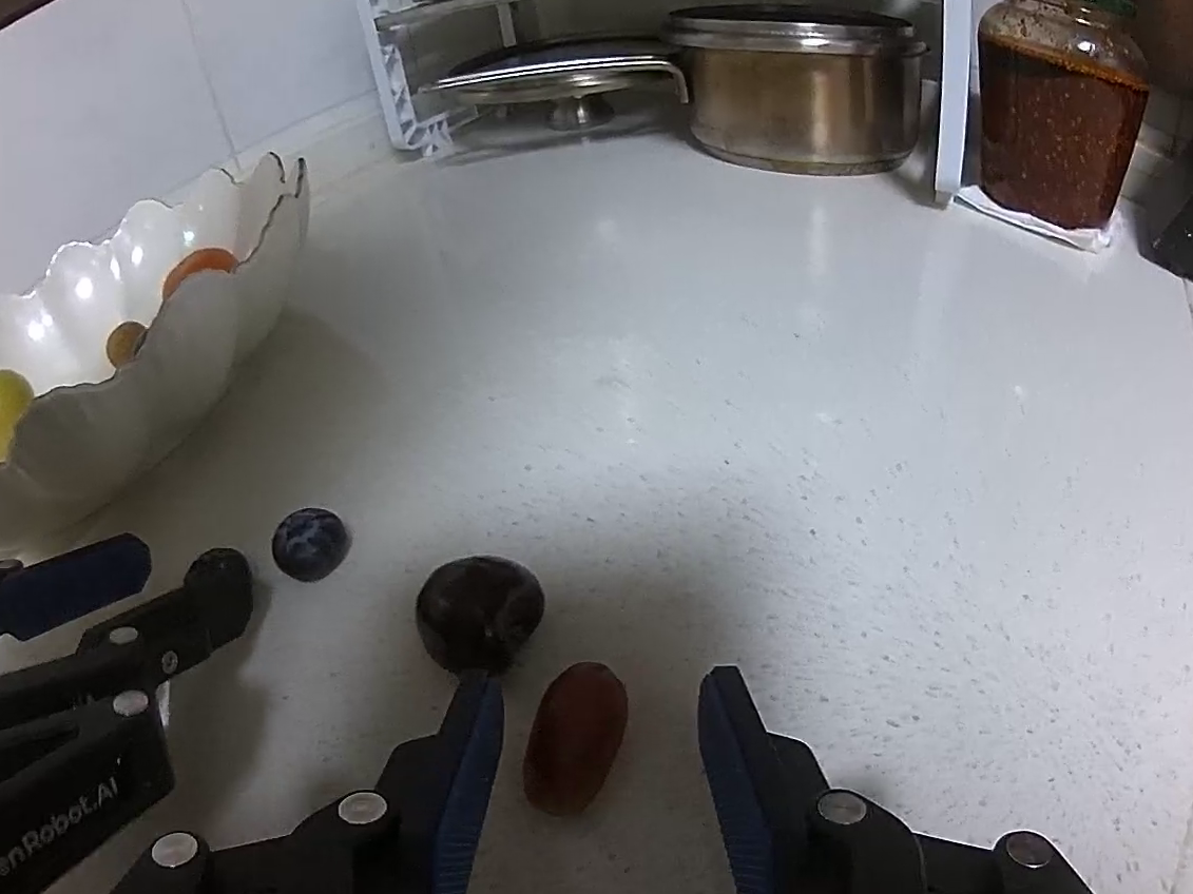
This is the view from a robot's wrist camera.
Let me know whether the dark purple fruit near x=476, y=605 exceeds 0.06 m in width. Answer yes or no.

no

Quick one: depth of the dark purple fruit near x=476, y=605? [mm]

136 mm

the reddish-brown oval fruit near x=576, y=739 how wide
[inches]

0.7 in

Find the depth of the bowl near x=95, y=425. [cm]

16.4 cm

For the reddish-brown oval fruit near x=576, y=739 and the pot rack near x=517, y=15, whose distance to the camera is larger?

the pot rack

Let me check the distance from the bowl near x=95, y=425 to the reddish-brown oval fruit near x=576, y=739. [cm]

18.1 cm

